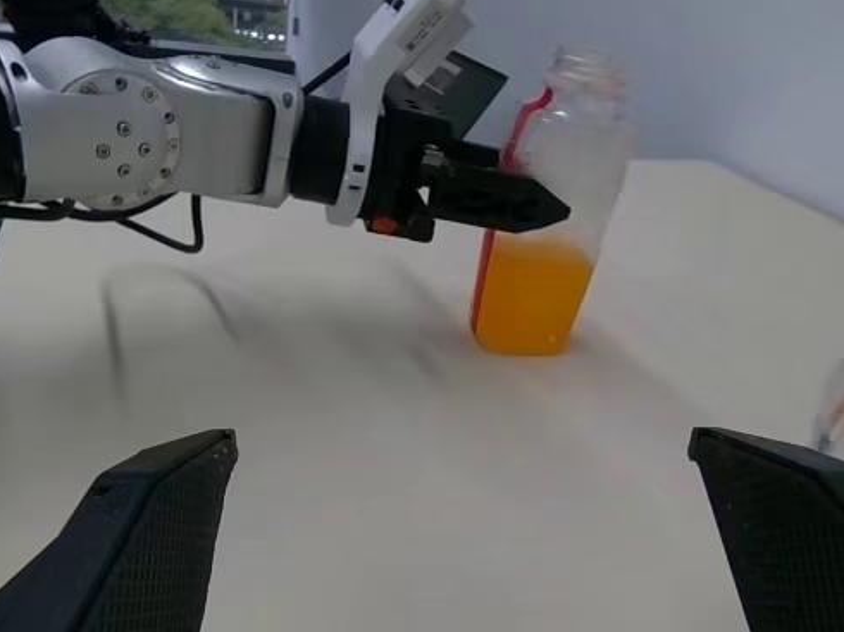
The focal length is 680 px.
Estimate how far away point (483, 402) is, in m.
0.351
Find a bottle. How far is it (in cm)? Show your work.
Location: (570, 140)
Edges: (501, 353), (601, 54)
Apparent size = sqrt((601 - 501)**2 + (353 - 54)**2) = 315 px
Physical size ~ 16.1 cm
Distance = focal length * physical size / apparent size = 680 * 16.1 / 315 = 34.8 cm
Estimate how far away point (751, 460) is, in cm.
8.8
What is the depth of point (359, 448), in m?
0.308
